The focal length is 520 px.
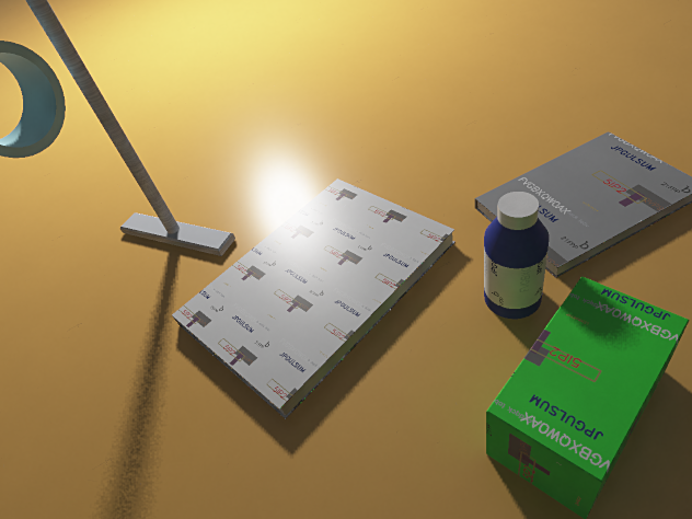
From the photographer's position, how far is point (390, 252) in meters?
0.520

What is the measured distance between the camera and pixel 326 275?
20.27 inches

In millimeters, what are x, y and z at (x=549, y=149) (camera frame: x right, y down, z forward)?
(241, -130, 611)

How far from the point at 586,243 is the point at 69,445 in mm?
506

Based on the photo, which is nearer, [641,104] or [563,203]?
[563,203]

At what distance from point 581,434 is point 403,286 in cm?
21.8

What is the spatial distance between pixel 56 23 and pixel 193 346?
1.026 ft

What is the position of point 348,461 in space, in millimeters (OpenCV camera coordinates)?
(2, 157, 401)

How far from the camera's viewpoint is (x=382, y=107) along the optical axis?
746 millimetres

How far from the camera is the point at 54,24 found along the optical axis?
1.457ft

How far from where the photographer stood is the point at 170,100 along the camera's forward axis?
0.898m

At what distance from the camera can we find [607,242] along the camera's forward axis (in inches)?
19.20

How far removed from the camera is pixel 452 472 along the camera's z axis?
1.248 ft

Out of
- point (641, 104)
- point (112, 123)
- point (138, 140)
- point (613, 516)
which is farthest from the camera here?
point (138, 140)

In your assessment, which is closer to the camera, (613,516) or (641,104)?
(613,516)

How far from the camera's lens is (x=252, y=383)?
445 mm

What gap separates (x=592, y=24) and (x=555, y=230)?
0.477 metres

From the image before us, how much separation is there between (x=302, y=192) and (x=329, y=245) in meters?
0.130

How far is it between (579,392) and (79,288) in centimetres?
53.8

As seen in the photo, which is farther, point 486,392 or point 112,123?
point 112,123

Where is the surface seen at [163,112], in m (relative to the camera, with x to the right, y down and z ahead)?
(-0.308, -0.249, 0.871)

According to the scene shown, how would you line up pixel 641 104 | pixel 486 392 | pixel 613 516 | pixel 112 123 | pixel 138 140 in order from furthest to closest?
pixel 138 140 → pixel 641 104 → pixel 112 123 → pixel 486 392 → pixel 613 516

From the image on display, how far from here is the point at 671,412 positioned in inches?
14.94
